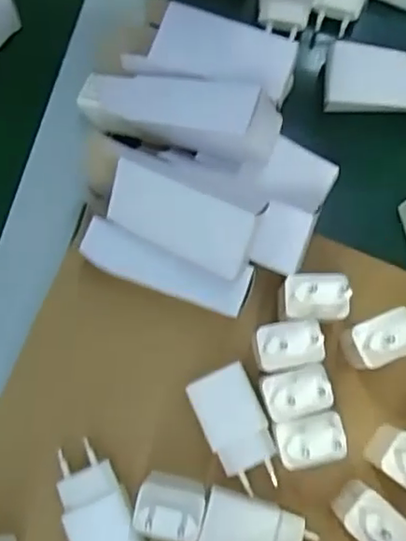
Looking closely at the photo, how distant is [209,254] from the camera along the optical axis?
1.198ft

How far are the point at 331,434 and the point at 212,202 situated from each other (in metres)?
0.148

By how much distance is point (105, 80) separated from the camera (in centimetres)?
41.2

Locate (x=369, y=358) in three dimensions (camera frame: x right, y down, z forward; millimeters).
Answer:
(100, 53, 372)

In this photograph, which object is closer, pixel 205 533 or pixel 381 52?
pixel 205 533

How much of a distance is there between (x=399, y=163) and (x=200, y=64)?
257 millimetres

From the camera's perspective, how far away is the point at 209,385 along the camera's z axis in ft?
1.297

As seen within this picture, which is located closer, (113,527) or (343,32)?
(113,527)

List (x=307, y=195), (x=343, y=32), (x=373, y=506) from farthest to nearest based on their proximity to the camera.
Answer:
(x=343, y=32), (x=307, y=195), (x=373, y=506)

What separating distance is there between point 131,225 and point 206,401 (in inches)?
4.76

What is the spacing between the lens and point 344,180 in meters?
0.568

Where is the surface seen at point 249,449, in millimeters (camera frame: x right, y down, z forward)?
(29, 111, 389)

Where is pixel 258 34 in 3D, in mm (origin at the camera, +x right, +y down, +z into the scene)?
(36, -153, 389)

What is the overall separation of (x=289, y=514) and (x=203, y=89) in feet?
0.886

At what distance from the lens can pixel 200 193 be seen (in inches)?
13.90

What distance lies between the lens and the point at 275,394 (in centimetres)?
36.8

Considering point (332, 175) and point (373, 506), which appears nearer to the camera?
point (373, 506)

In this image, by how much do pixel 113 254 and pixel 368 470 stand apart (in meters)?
0.219

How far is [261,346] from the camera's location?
0.376 metres

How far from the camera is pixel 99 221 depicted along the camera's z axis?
388 mm

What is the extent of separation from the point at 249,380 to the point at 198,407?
1.45 inches

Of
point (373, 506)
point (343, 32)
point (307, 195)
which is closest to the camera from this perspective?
point (373, 506)

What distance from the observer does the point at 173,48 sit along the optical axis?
38.9 centimetres
